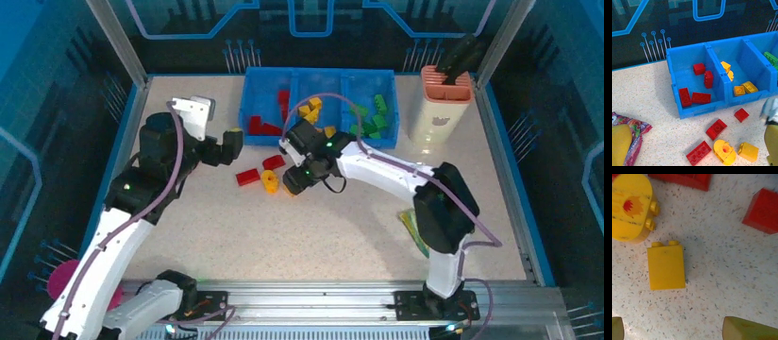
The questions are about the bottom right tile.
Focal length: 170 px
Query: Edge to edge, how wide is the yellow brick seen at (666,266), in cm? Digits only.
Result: 3.2
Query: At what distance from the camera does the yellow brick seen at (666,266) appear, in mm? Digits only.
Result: 153
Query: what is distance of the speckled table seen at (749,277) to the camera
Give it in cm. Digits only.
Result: 17.8
